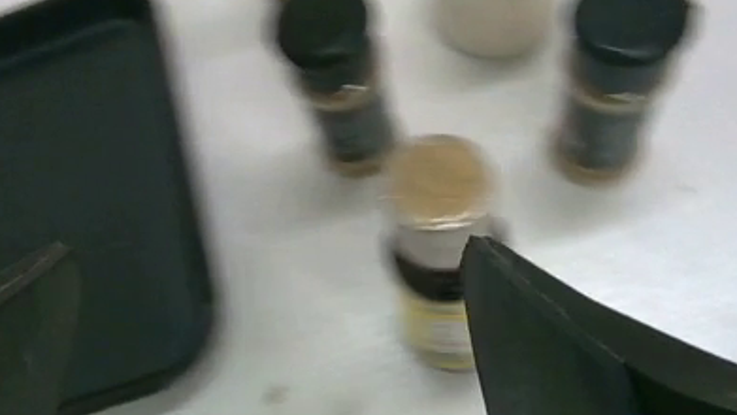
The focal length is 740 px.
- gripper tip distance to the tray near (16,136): 0.310m
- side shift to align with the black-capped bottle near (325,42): right by 0.017m
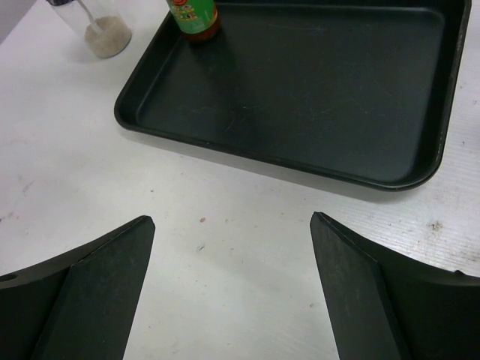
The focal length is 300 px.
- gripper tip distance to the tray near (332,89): 0.218m
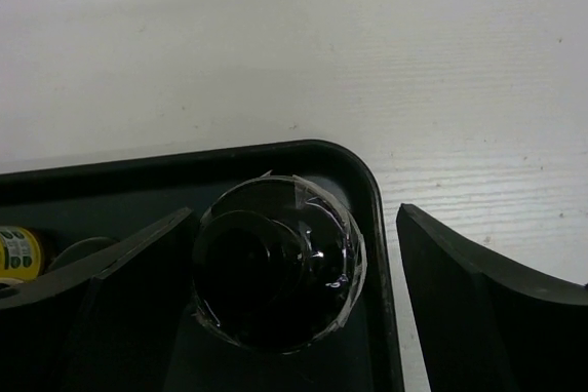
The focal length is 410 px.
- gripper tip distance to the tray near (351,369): 0.121m
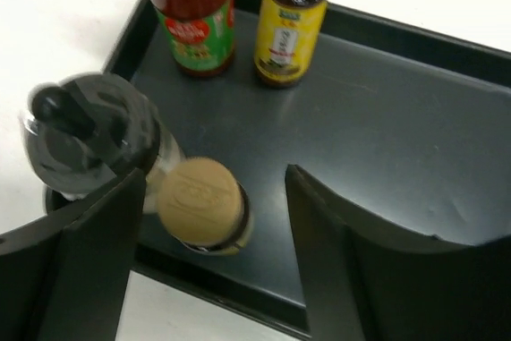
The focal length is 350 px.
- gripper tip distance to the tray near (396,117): 0.191m
